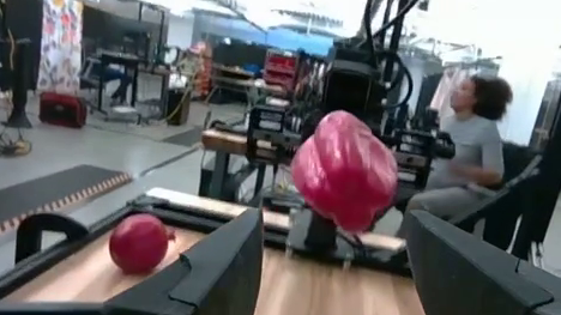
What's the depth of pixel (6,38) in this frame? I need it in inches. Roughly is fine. The depth is 150 in.
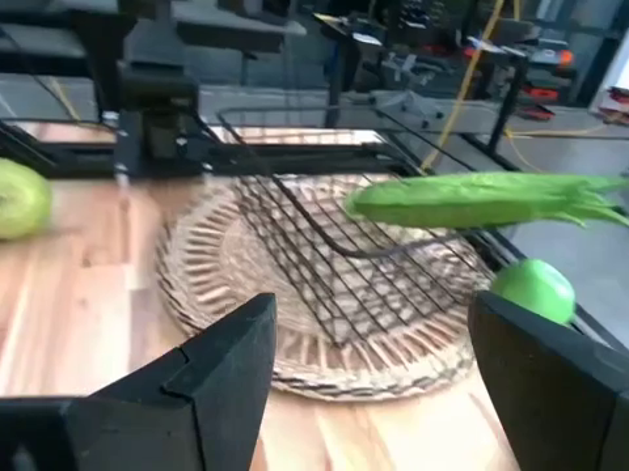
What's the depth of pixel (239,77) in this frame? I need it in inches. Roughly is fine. The depth is 135 in.
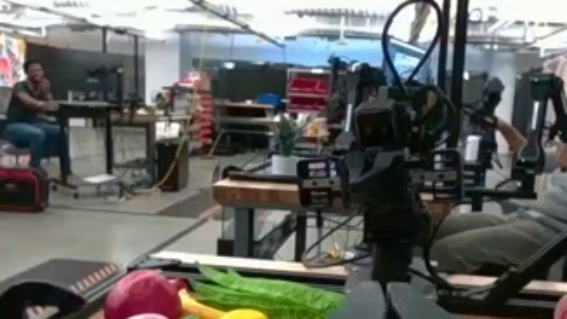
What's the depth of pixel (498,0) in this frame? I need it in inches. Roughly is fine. The depth is 195 in.
